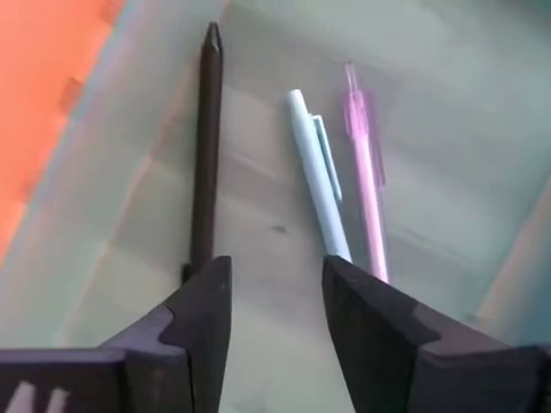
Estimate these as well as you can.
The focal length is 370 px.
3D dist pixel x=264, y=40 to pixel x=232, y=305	12.1 centimeters
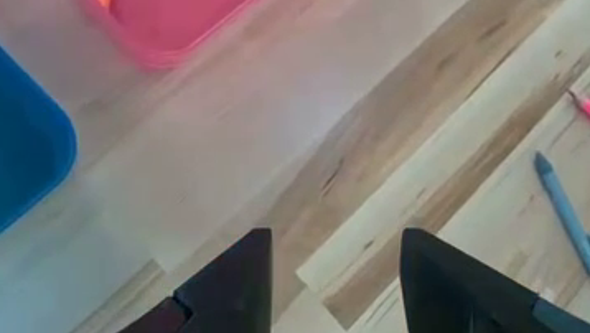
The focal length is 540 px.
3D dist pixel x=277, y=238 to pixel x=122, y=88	10.8 centimeters
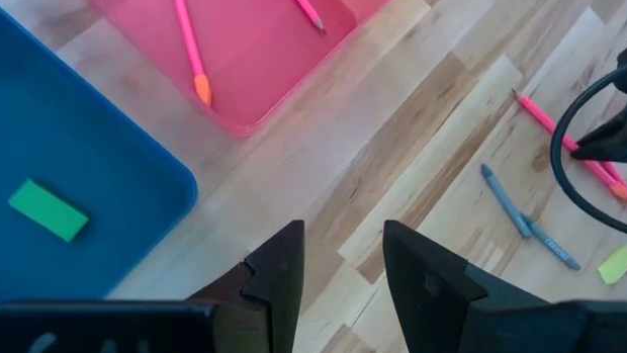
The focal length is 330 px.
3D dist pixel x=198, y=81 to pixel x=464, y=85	25.4 centimeters
